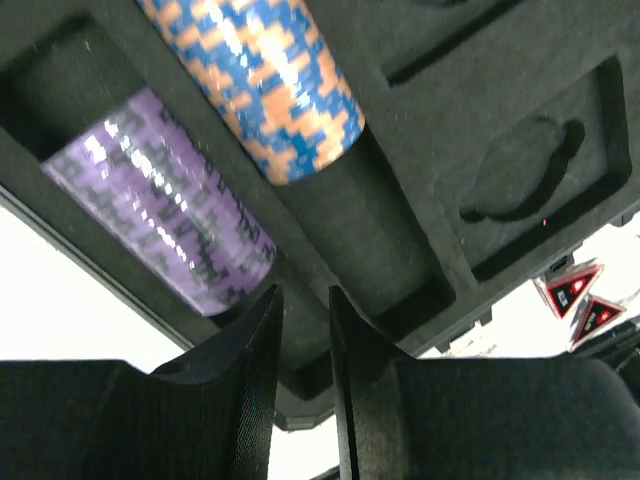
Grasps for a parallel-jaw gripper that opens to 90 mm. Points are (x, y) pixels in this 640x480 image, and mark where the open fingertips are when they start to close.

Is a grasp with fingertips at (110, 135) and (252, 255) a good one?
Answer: No

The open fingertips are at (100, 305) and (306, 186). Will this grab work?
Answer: No

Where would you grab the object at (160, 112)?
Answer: [[47, 105], [263, 290]]

